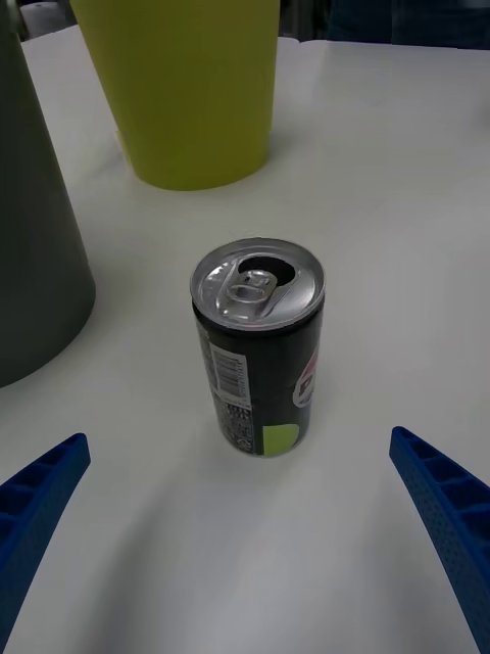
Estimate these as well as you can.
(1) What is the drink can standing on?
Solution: A smooth white surface
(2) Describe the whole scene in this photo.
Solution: An opened dark drink can with a silver top stands upright on a smooth white surface. Behind it is a yellow-green bin-like container, and a dark gray one is at the left edge. Two blue gripper fingers reach in from the lower corners.
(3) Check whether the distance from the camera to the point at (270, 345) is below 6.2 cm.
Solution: no
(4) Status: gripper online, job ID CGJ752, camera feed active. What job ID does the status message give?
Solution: CGJ752
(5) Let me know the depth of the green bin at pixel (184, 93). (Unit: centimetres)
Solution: It's 33.4 cm away.
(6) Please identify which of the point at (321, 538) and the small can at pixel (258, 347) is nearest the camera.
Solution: The small can at pixel (258, 347) is the nearer one.
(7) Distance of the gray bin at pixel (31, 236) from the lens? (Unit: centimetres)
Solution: That's 22.3 cm.
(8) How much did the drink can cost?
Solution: Can't tell from the photo
